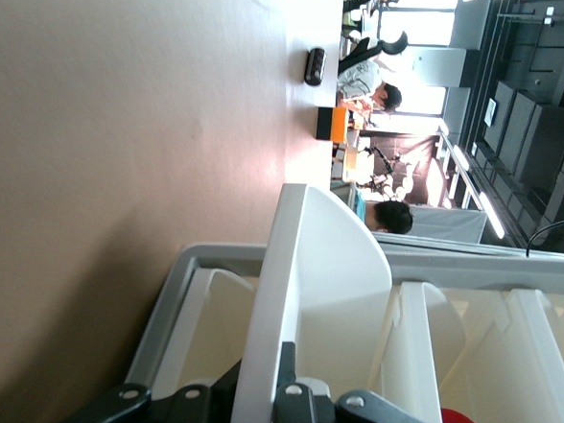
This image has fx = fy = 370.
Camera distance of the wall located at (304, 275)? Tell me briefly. The wall located at (304, 275) is at a depth of 202 millimetres.
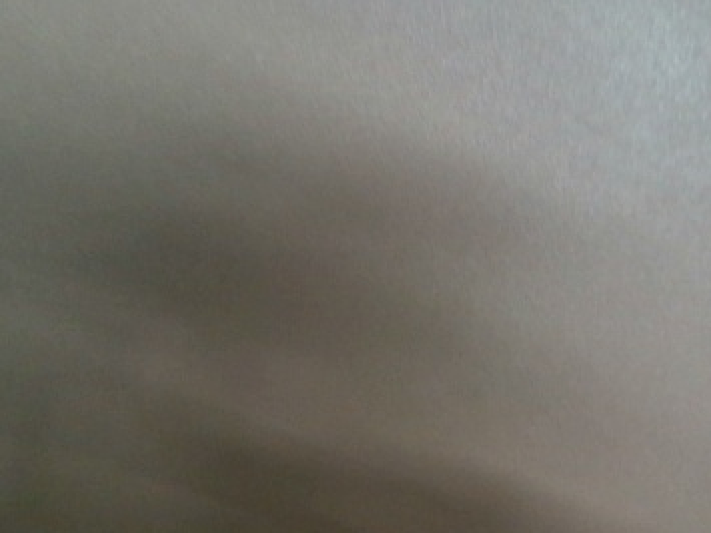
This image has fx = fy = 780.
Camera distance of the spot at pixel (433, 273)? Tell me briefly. The spot at pixel (433, 273) is at a depth of 170 millimetres.
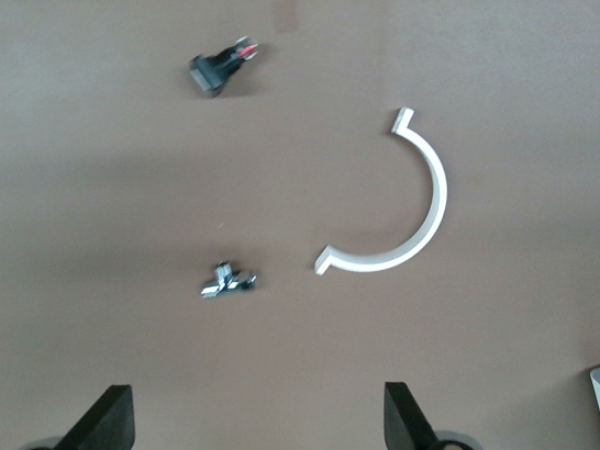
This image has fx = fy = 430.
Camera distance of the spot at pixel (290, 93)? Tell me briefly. The spot at pixel (290, 93) is at a depth of 431 millimetres.
